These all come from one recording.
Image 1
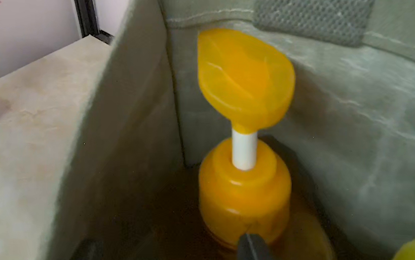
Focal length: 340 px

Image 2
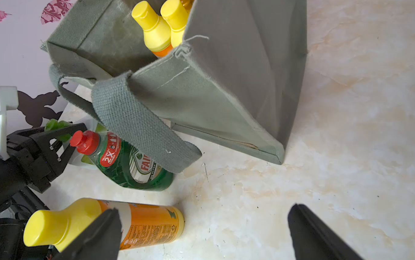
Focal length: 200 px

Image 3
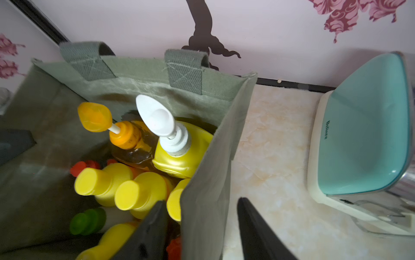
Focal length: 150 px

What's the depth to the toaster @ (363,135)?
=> 23.3 centimetres
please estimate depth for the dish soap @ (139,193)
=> 16.1 centimetres
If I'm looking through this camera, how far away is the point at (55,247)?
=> 18.0 centimetres
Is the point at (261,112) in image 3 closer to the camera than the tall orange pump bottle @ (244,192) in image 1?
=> no
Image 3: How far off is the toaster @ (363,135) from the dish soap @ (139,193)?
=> 34.2 centimetres
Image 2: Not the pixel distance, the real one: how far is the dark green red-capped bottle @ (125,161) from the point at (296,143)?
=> 28.3 centimetres
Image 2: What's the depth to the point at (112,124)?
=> 15.1 centimetres
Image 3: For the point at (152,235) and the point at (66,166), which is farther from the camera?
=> the point at (66,166)
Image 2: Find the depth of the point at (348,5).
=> 38.8 centimetres
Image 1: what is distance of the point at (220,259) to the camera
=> 15.2 centimetres
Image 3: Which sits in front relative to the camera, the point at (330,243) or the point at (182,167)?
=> the point at (182,167)
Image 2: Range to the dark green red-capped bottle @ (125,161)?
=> 33.0 centimetres
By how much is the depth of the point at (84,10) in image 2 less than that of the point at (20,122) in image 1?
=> 26.1 centimetres
